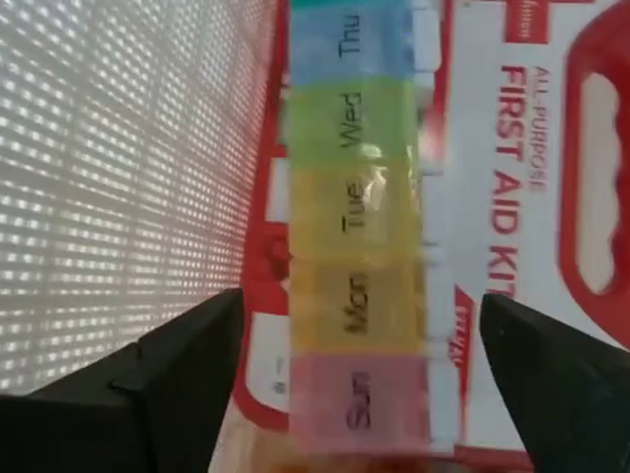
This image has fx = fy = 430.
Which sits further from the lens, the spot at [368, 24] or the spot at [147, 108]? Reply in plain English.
Probably the spot at [368, 24].
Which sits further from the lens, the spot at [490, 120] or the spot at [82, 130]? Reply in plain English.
Probably the spot at [490, 120].
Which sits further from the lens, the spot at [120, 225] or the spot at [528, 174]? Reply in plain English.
Probably the spot at [528, 174].
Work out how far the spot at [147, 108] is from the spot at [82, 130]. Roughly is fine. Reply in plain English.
The distance is about 1 inch.
